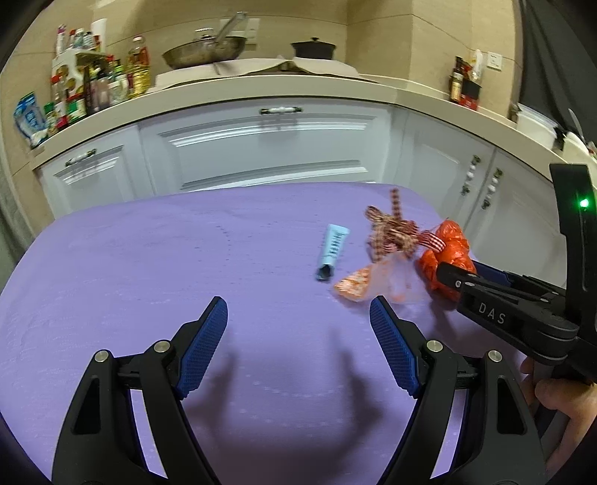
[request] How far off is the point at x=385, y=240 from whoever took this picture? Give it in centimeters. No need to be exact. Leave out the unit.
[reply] 23
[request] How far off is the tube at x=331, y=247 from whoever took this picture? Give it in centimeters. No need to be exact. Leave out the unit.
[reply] 22
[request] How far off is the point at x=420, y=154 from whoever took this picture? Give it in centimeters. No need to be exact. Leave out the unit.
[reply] 64
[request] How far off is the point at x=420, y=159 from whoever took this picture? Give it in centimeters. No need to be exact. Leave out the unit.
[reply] 65
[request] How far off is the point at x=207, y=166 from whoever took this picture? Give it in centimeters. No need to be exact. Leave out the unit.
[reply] 60
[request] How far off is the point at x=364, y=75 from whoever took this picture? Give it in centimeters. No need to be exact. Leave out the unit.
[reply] 88
